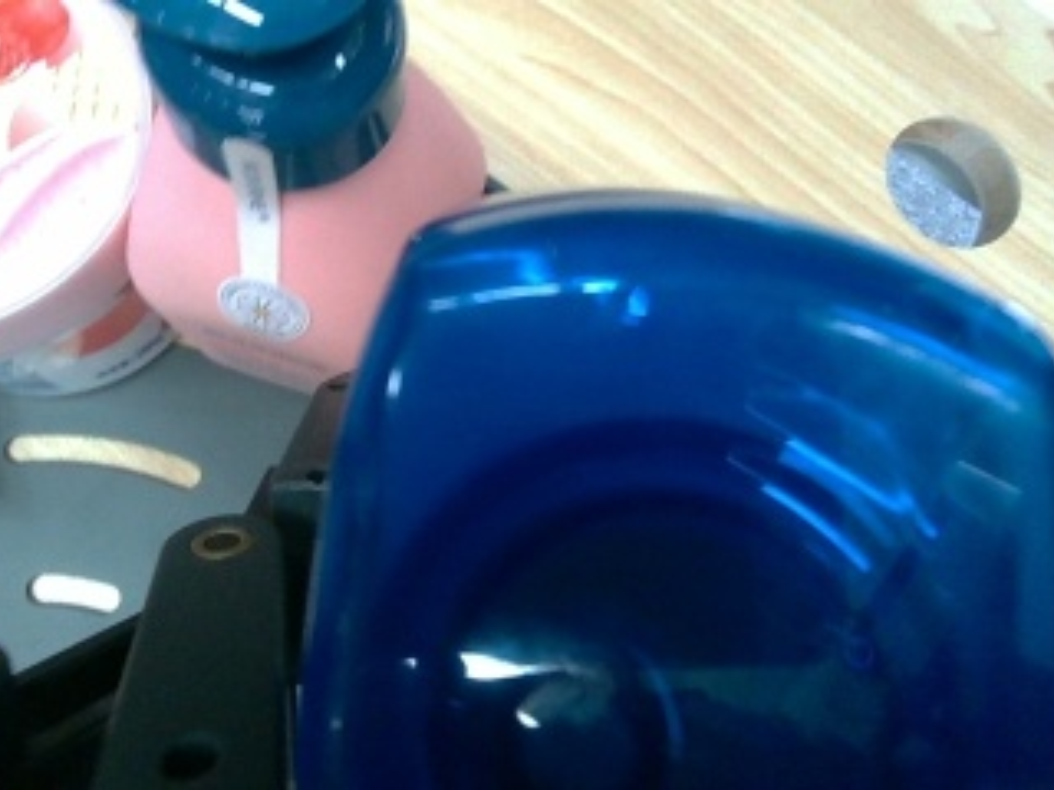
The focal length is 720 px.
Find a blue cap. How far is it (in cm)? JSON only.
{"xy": [307, 100], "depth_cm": 9.6}
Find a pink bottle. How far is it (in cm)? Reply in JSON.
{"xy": [317, 153], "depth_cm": 10.3}
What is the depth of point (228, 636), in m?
0.062
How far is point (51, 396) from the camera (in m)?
0.211
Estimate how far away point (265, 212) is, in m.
0.115
